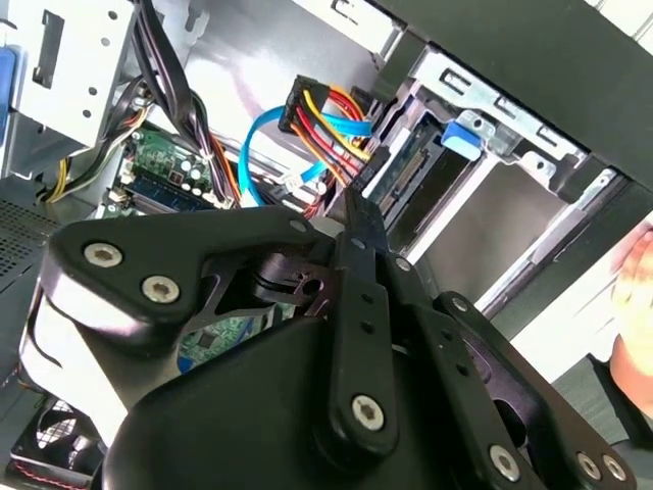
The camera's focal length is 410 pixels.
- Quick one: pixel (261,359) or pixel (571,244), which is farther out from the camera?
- pixel (571,244)
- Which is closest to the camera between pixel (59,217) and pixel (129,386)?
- pixel (129,386)
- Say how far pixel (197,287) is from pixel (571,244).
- 16.8 centimetres
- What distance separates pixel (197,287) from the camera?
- 7.7 centimetres
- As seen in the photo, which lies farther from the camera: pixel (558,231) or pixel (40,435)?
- pixel (40,435)
